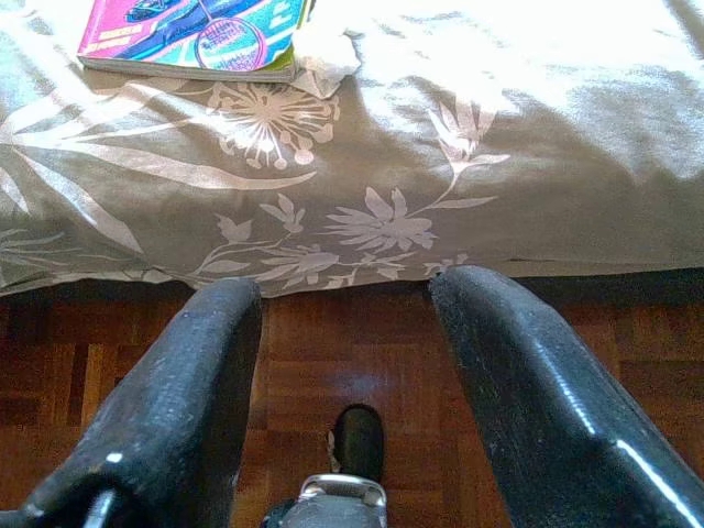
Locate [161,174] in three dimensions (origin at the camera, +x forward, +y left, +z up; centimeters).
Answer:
(26.1, 11.3, 5.2)

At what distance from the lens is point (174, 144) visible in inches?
10.04

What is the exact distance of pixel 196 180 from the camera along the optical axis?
0.855 feet

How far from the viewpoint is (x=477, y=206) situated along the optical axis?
261 mm

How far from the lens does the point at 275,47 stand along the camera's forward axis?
0.232 meters

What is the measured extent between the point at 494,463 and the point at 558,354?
28 millimetres

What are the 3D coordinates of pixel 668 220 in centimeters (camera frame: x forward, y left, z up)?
(27.0, -19.6, 2.5)

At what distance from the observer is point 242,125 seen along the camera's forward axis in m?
0.248

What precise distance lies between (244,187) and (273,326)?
1.350 feet

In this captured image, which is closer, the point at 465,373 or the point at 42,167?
the point at 465,373

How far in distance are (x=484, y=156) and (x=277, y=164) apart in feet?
0.380

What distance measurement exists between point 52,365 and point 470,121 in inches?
28.59

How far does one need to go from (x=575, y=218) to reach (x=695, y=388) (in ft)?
1.510

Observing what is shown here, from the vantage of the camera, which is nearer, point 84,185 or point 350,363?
point 84,185

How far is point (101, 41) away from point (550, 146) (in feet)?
0.855

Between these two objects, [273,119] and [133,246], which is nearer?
[273,119]

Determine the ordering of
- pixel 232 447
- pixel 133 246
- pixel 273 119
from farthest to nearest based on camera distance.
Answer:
pixel 133 246, pixel 273 119, pixel 232 447

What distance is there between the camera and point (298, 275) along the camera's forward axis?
36.6 centimetres

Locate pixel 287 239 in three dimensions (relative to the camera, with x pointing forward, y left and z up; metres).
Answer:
(0.305, 0.044, 0.015)

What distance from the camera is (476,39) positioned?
0.236m

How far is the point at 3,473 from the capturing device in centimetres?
66.2

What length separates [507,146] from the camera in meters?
0.240

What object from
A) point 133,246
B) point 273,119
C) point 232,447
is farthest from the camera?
point 133,246
